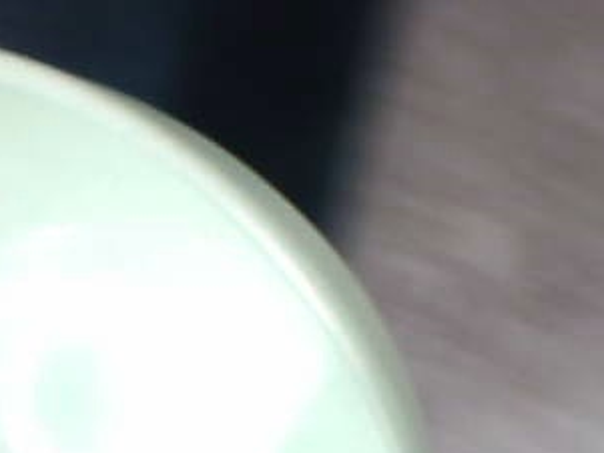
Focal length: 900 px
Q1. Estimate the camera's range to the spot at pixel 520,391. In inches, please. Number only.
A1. 8.5

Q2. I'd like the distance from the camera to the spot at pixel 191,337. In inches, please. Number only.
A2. 5.6

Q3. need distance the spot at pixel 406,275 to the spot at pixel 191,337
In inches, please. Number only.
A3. 3.7

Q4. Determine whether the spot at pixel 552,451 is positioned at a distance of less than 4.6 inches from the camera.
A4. Nope.

